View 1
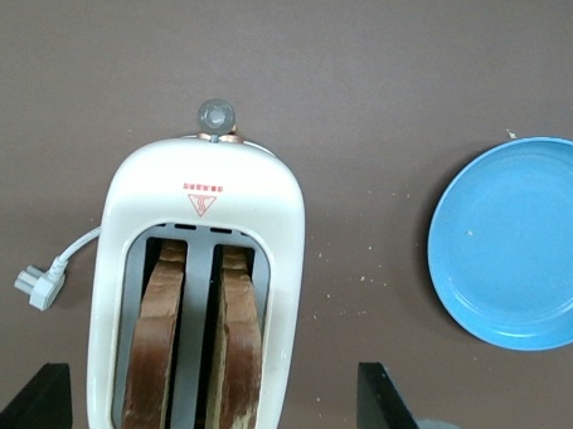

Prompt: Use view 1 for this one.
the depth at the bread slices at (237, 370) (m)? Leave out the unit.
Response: 0.218

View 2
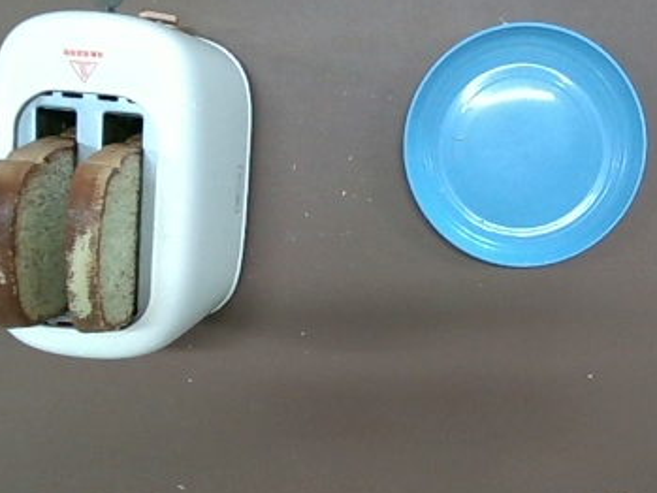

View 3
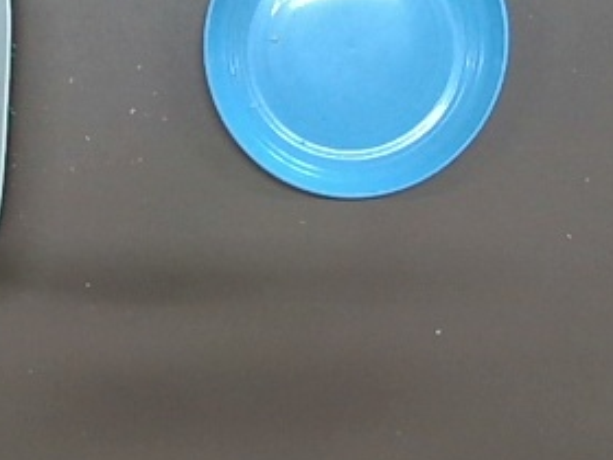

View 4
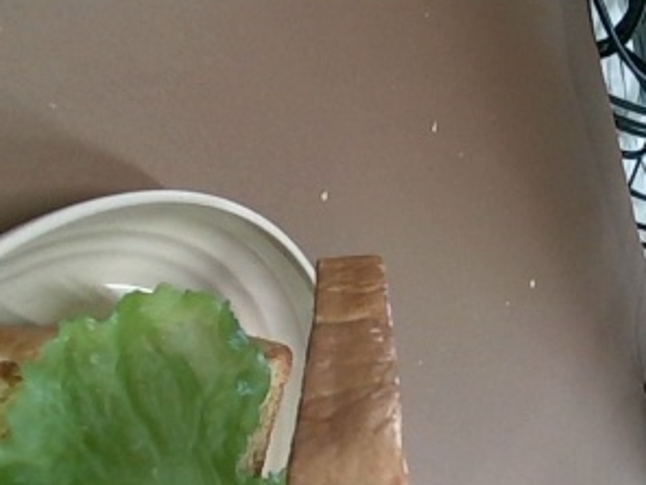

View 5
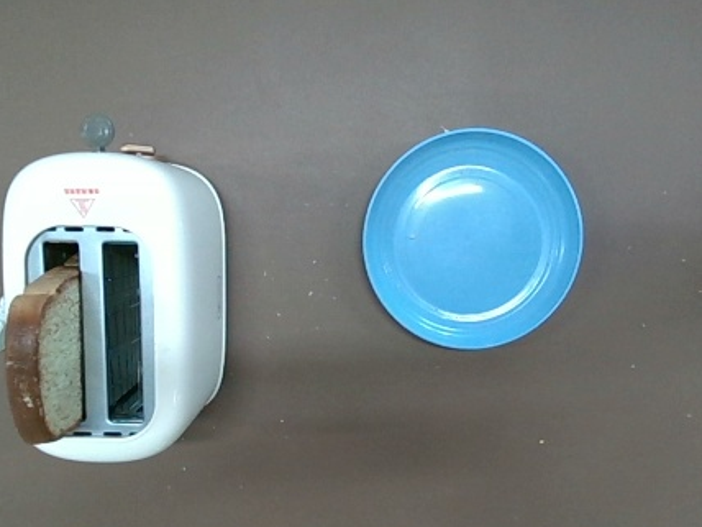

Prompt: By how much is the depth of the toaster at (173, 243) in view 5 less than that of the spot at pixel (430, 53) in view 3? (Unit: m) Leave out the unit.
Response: 0.140

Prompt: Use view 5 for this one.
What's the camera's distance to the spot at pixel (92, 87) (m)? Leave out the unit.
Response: 0.584

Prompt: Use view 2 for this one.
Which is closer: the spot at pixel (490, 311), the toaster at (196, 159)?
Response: toaster at (196, 159)

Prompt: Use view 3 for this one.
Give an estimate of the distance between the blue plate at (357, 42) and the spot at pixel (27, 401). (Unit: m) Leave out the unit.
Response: 0.350

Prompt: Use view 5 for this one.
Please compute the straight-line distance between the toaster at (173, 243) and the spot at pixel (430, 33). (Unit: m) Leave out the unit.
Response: 0.313

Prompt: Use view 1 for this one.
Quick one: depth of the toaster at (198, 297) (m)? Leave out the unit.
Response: 0.301

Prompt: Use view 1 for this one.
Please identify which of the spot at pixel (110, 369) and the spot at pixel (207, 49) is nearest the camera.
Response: spot at pixel (110, 369)

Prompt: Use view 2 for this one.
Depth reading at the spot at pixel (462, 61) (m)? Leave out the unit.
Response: 0.580

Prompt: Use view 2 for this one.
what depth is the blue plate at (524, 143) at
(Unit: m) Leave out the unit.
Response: 0.593

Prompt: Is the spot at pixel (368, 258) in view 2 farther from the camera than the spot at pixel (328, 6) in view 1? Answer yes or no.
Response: yes

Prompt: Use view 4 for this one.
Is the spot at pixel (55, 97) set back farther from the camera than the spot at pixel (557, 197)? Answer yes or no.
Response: no

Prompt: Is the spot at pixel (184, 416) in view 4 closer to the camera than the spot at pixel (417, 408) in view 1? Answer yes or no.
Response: yes

